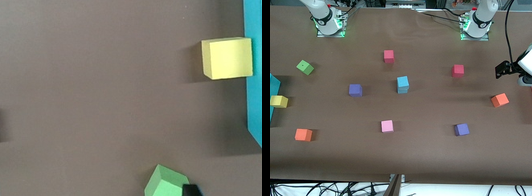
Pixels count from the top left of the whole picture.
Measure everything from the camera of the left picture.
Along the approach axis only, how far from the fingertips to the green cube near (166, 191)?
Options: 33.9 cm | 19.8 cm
33.9 cm
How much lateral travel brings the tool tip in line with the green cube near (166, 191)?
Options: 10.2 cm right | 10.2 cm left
10.2 cm right
